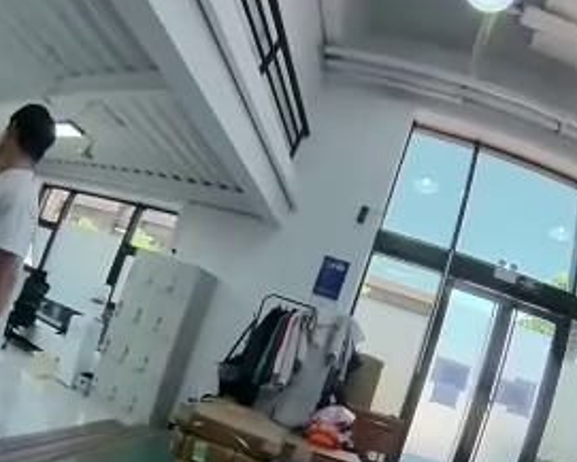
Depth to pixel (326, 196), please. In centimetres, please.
Around 373.2 cm.
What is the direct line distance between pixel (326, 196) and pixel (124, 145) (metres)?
approx 2.359 m
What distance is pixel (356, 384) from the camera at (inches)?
That's 111.1 in.
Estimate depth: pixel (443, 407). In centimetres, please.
Estimated at 278.4 cm.
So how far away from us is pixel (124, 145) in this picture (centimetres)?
363.4 cm.
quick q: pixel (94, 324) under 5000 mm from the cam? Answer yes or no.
yes
